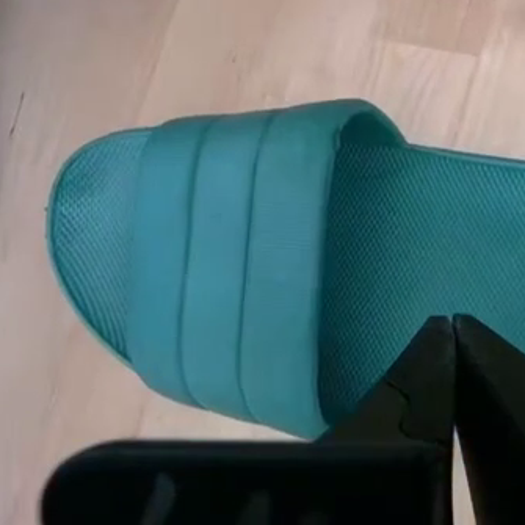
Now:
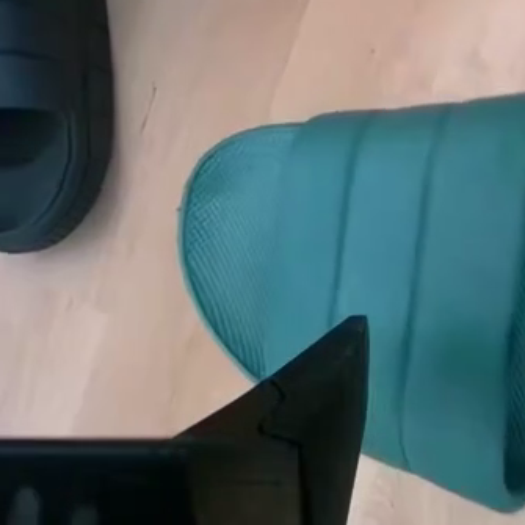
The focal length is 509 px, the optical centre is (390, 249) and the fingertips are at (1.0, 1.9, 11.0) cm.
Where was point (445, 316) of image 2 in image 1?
[268, 293]
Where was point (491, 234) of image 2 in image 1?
[302, 220]
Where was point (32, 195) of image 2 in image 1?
out of view
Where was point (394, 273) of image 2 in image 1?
[229, 259]
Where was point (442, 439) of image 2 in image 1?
[271, 394]
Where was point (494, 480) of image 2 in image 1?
[313, 422]
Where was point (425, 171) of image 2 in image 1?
[253, 170]
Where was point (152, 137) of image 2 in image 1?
[22, 141]
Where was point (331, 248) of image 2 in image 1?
[180, 239]
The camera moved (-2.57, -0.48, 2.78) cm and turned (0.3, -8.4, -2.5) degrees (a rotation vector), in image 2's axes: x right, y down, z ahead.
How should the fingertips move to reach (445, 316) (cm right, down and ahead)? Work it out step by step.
Match in image 1: (268, 293)
Lens distortion: small
Without the rotation = (268, 293) rotated by (-0.3, 8.4, 2.5) degrees = (343, 291)
Parallax in x = 343 - 445 = -102 px
Pixels from centre = 343 - 390 = -47 px
Depth = (focal length * move right - pixels from centre * move ahead) / parallax = (509 * (-2.57) - (-47) * 2.78) / (-102) = (-1308.13 - (-130.66)) / (-102) = -1177.47 / (-102) = 11.5 cm
Right of the camera = (x - centre x) * depth / focal length = (445 - 390) * 11.5 / 509 = 1.2 cm
Down from the camera = (y - centre y) * depth / focal length = (316 - 249) * 11.5 / 509 = 1.5 cm
Offset = (right, down, depth) - fingertips = (1.2, 1.5, 11.5) - (1.0, 1.9, 11.0) = (0.2, -0.4, 0.5) cm
Between the fingers? maybe
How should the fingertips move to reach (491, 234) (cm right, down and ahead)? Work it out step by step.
Match in image 1: (302, 220)
Lens distortion: small
Without the rotation = (302, 220) rotated by (-0.3, 8.4, 2.5) degrees = (379, 221)
Parallax in x = 379 - 491 = -112 px
Pixels from centre = 379 - 390 = -11 px
Depth = (focal length * move right - pixels from centre * move ahead) / parallax = (509 * (-2.57) - (-11) * 2.78) / (-112) = (-1308.13 - (-30.58)) / (-112) = -1277.55 / (-112) = 11.4 cm
Right of the camera = (x - centre x) * depth / focal length = (491 - 390) * 11.4 / 509 = 2.3 cm
Down from the camera = (y - centre y) * depth / focal length = (234 - 249) * 11.4 / 509 = -0.3 cm
Offset = (right, down, depth) - fingertips = (2.3, -0.3, 11.4) - (1.0, 1.9, 11.0) = (1.3, -2.2, 0.4) cm
Between the fingers? no
